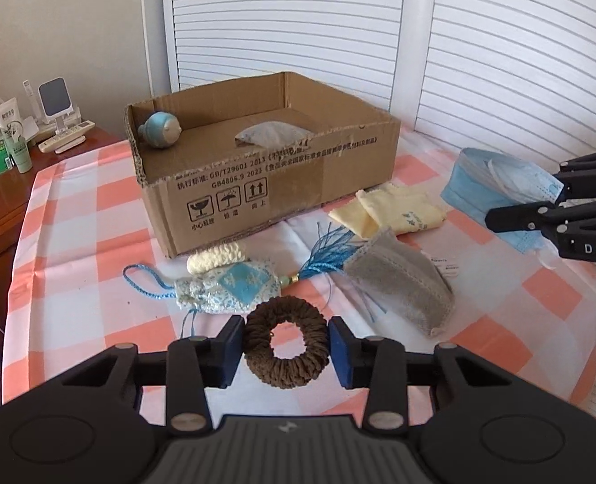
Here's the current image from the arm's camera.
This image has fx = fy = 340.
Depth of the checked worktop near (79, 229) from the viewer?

11.8 in.

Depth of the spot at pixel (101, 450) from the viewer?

1.7 in.

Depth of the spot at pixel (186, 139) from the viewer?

16.6 in.

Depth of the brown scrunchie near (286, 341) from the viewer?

8.8 in.

